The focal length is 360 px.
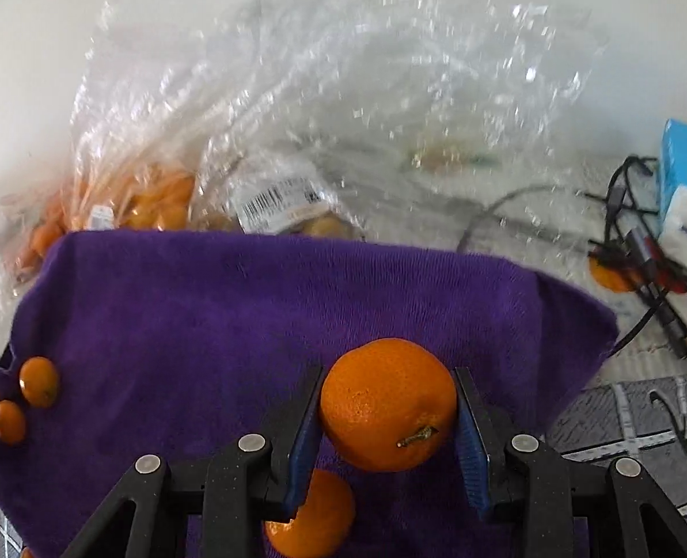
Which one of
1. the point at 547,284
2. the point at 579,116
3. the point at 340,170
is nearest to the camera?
the point at 547,284

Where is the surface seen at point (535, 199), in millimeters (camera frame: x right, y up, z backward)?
(119, 51, -196)

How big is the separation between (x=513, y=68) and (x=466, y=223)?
0.301 feet

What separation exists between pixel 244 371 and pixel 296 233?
7.6 centimetres

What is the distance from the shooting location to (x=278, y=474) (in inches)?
2.76

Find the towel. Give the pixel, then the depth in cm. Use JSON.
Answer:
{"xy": [197, 308], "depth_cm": 19.6}

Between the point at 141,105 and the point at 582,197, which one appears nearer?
the point at 582,197

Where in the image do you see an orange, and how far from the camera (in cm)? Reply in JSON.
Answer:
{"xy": [387, 402], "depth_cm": 8.7}

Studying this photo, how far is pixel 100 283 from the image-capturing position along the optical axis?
0.222 meters

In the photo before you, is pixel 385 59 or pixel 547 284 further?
pixel 385 59

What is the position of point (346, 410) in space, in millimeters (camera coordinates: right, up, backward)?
(0, -35, -90)

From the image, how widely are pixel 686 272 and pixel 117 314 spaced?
379mm

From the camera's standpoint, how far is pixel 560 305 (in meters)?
0.134

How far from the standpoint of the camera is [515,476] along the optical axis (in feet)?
0.210

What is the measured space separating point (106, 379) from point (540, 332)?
9.18 inches

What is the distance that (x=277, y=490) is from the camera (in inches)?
2.61

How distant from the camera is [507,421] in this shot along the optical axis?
0.082 m

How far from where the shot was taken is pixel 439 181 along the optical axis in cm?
20.8

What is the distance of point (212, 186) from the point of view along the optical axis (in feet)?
0.705
